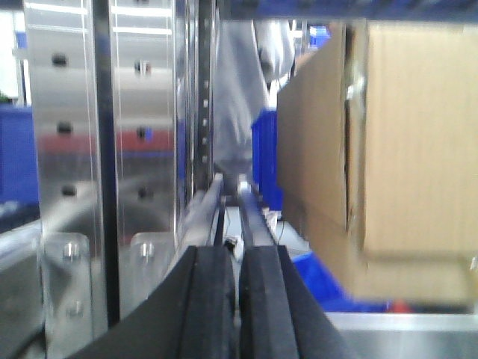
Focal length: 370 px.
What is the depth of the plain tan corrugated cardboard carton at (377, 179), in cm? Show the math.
Real size ≈ 19.0 cm
Endpoints: (377, 22), (377, 298)
Size in the image = 298 - 22 = 276 px
Depth = focal length · real size / size in the image = 370 · 19.0 / 276 = 25.5 cm
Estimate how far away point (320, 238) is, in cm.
33.7
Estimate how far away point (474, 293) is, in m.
0.263
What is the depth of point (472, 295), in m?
0.264
